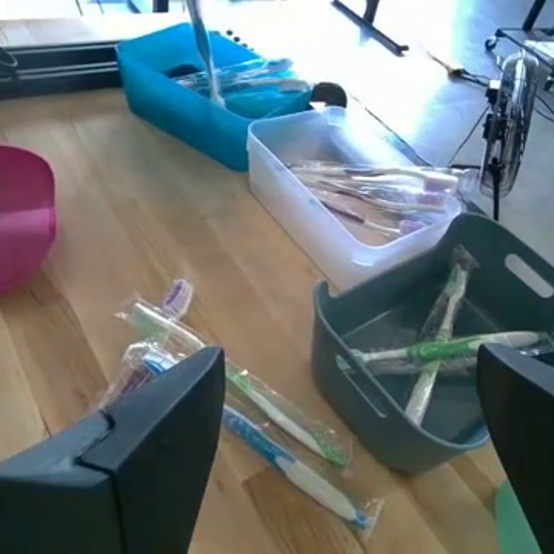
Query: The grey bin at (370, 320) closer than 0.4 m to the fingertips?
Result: Yes
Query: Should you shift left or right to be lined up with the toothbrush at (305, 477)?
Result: Left for the toothbrush at (305, 477).
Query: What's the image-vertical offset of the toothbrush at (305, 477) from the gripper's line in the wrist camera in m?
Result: 0.173 m down.
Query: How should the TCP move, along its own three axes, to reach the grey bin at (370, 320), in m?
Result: Shift 0.036 m right, 0.123 m down and 0.277 m forward.
